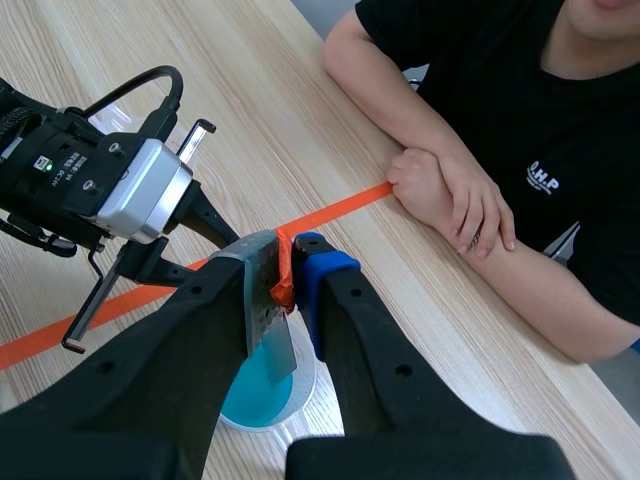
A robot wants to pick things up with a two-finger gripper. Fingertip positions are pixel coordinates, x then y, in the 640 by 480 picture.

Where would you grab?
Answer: [[182, 139], [216, 166]]

